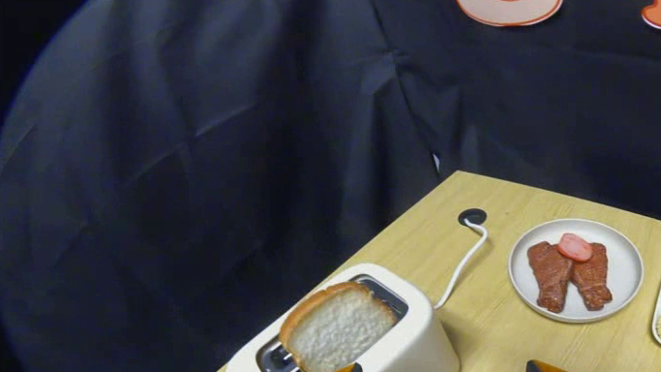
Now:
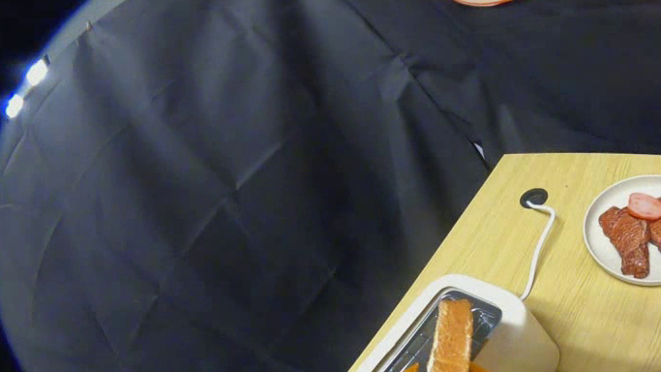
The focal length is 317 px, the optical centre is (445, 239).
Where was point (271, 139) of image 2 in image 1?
[244, 99]
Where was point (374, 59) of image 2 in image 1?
[368, 49]
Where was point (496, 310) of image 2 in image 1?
[404, 306]
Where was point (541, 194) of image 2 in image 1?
[480, 215]
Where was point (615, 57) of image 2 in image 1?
[597, 105]
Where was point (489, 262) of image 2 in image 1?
[412, 266]
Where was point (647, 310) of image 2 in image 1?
[554, 343]
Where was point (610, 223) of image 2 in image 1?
[537, 255]
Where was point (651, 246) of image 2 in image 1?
[571, 285]
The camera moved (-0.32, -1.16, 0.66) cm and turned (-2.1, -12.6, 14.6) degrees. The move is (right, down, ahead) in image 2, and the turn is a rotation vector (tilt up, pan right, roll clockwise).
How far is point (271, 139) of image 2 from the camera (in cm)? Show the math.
Same point in image 1: (244, 99)
Lens distortion: too large to triangulate
Estimated depth: about 72.4 cm
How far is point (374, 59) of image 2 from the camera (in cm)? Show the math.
Same point in image 1: (368, 49)
Lens distortion: too large to triangulate
Estimated depth: about 80.2 cm
